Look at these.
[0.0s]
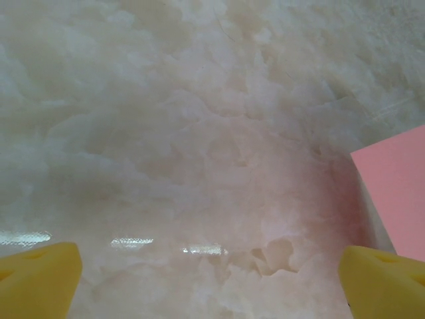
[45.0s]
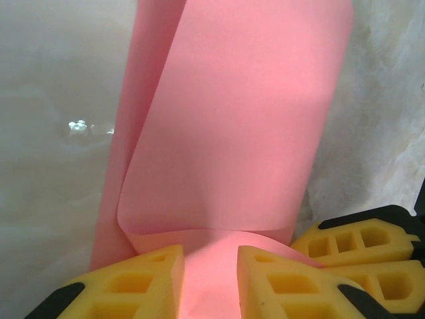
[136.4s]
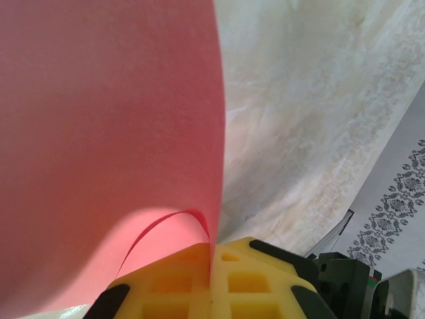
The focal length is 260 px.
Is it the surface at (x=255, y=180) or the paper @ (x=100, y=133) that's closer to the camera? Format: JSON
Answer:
{"result": "paper @ (x=100, y=133)"}
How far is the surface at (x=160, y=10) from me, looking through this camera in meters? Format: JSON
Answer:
{"result_m": 0.078}
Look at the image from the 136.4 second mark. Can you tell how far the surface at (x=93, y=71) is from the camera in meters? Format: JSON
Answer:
{"result_m": 0.073}
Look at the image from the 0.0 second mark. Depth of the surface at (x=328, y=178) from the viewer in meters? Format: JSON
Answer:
{"result_m": 0.249}
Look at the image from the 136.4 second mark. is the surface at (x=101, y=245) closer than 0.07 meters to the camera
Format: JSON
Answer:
{"result": false}
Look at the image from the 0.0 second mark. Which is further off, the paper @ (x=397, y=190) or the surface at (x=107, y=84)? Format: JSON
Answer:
{"result": "surface at (x=107, y=84)"}
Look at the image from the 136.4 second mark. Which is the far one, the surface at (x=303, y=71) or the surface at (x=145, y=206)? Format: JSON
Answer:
{"result": "surface at (x=303, y=71)"}
